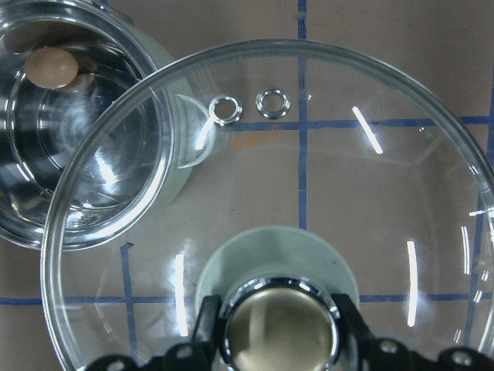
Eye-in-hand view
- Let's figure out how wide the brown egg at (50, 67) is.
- 5.4cm
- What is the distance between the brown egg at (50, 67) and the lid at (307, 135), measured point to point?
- 30.6cm
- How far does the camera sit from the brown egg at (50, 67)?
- 38.8cm
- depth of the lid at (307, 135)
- 45.5cm
